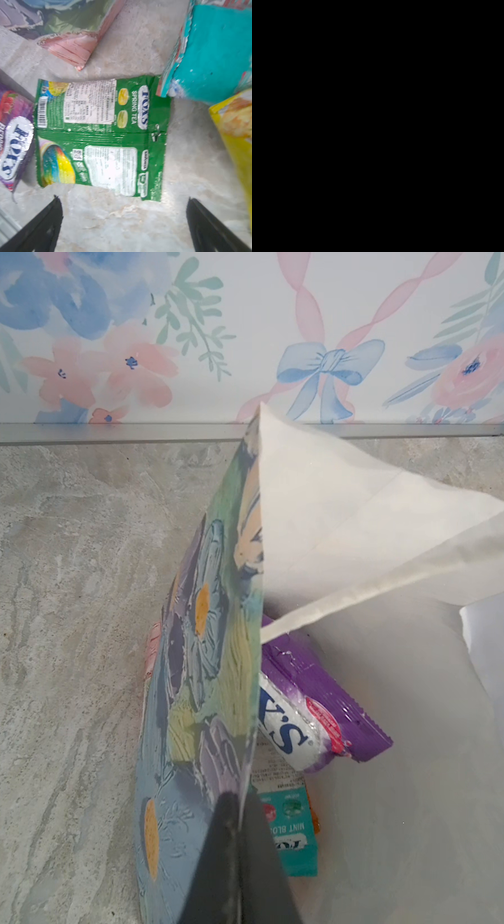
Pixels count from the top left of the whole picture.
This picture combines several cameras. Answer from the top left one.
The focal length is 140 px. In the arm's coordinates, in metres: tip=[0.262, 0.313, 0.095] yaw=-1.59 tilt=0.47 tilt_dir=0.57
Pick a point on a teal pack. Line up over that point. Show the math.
Teal pack: pixel (239, 54)
Where the gripper would land: (139, 170)
Error right in the image ≈ 0.079 m
Error up in the image ≈ 0.101 m
Image right, in the arm's axes = (cos(yaw), sin(yaw)) = (cos(-1.59), sin(-1.59)) = (-0.019, -1.000)
Image up, in the arm's axes = (-sin(yaw), cos(yaw)) = (1.000, -0.019)
Move = error right × image right + error up × image up = 0.079 × (-0.019, -1.000) + 0.101 × (1.000, -0.019) = (0.099, -0.081) m
Target = tip + move = (0.262, 0.313) + (0.099, -0.081) = (0.361, 0.232) m
Length of the move = √(0.099² + (-0.081)²) = 0.128 m
Lined up to begin with (within 0.02 m)? 0.128 ≥ 0.02, so no
